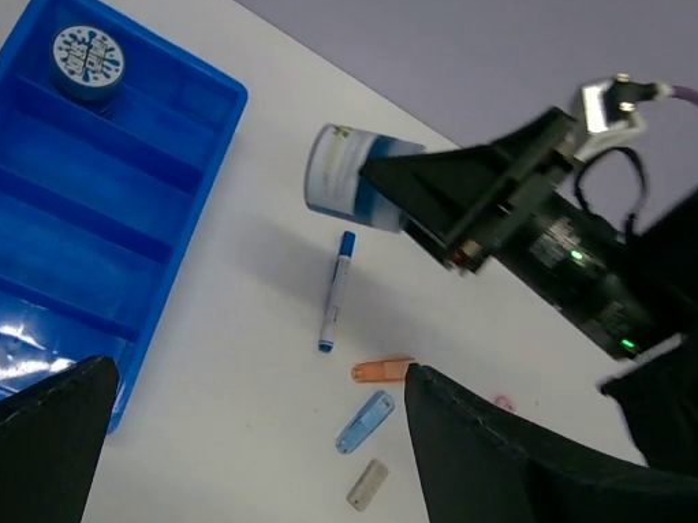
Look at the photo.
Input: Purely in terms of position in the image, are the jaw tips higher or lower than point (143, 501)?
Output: Higher
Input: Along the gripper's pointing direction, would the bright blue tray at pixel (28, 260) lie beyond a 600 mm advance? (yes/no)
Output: No
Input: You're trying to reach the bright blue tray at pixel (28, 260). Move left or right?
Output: Left
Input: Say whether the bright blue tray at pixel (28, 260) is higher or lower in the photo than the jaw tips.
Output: Higher
